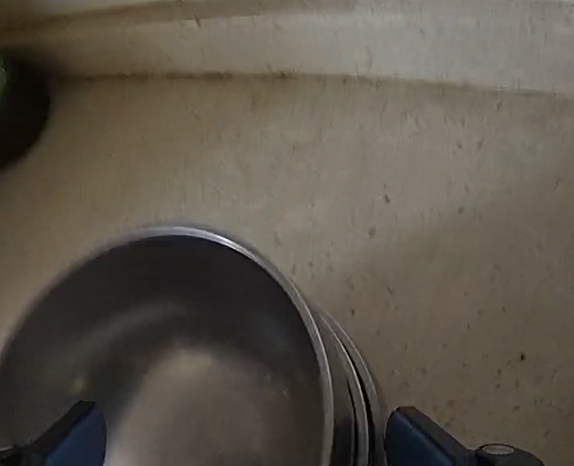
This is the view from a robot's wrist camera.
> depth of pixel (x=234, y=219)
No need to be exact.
26 cm or so.
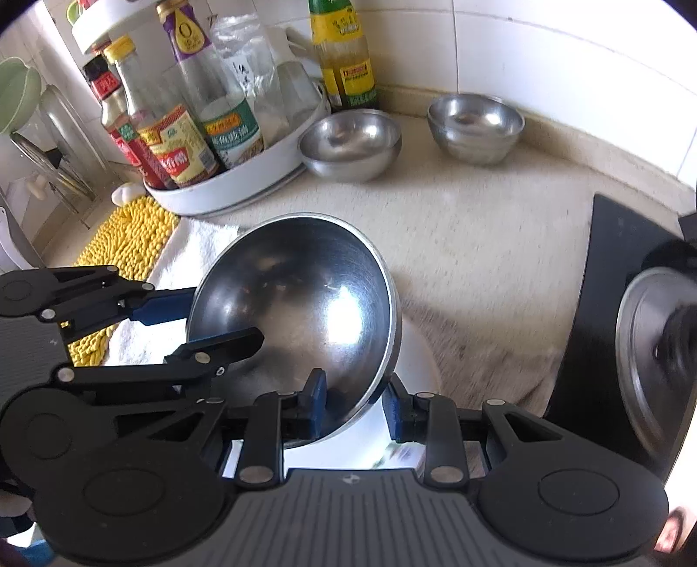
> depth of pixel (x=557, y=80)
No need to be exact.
26 cm or so.
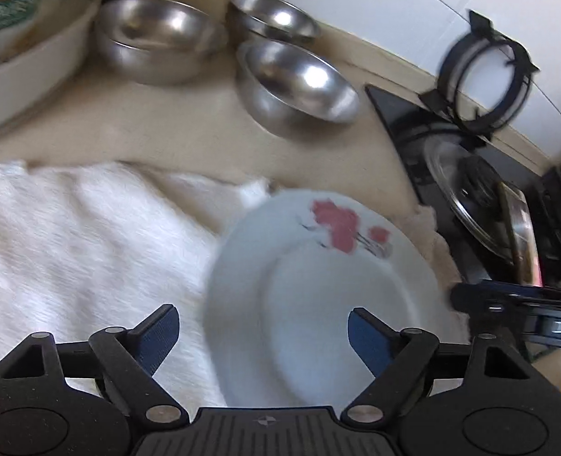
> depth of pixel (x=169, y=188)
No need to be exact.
21 cm or so.
